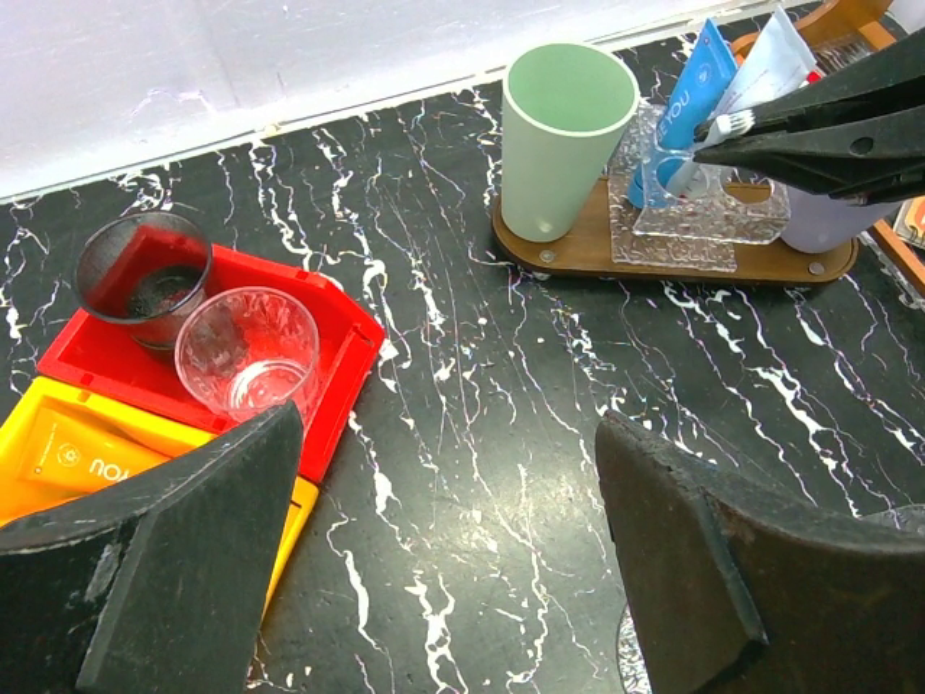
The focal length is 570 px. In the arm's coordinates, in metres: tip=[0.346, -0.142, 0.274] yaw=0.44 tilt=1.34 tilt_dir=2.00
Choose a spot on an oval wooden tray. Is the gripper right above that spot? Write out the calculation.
Oval wooden tray: pixel (571, 256)
Where the gripper would land: (429, 553)
Error right in the image: about 0.107 m
Error up in the image: about 0.224 m
Image right, in the arm's axes = (cos(yaw), sin(yaw)) = (cos(0.44), sin(0.44)) = (0.905, 0.426)
Image up, in the arm's axes = (-sin(yaw), cos(yaw)) = (-0.426, 0.905)
Move = error right * image right + error up * image up = 0.107 * (0.905, 0.426) + 0.224 * (-0.426, 0.905) = (0.001, 0.248) m
New position = tip + move = (0.346, -0.142) + (0.001, 0.248) = (0.347, 0.106) m
Distance to move = sqrt(0.001^2 + 0.248^2) = 0.248 m
Lined up (within 0.02 m)? 0.248 >= 0.02, so no
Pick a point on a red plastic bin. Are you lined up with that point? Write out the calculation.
Red plastic bin: pixel (340, 327)
Where the gripper would land: (429, 553)
Error right in the image: about -0.068 m
Error up in the image: about 0.148 m
Image right, in the arm's axes = (cos(yaw), sin(yaw)) = (cos(0.44), sin(0.44)) = (0.905, 0.426)
Image up, in the arm's axes = (-sin(yaw), cos(yaw)) = (-0.426, 0.905)
Move = error right * image right + error up * image up = -0.068 * (0.905, 0.426) + 0.148 * (-0.426, 0.905) = (-0.125, 0.105) m
New position = tip + move = (0.346, -0.142) + (-0.125, 0.105) = (0.221, -0.037) m
Distance to move = sqrt((-0.125)^2 + 0.105^2) = 0.163 m
Lined up (within 0.02 m)? 0.163 >= 0.02, so no
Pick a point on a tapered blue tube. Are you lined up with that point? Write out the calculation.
Tapered blue tube: pixel (691, 94)
Where the gripper would land: (429, 553)
Error right in the image: about 0.165 m
Error up in the image: about 0.271 m
Image right, in the arm's axes = (cos(yaw), sin(yaw)) = (cos(0.44), sin(0.44)) = (0.905, 0.426)
Image up, in the arm's axes = (-sin(yaw), cos(yaw)) = (-0.426, 0.905)
Move = error right * image right + error up * image up = 0.165 * (0.905, 0.426) + 0.271 * (-0.426, 0.905) = (0.034, 0.316) m
New position = tip + move = (0.346, -0.142) + (0.034, 0.316) = (0.380, 0.174) m
Distance to move = sqrt(0.034^2 + 0.316^2) = 0.318 m
Lined up (within 0.02 m)? 0.318 >= 0.02, so no
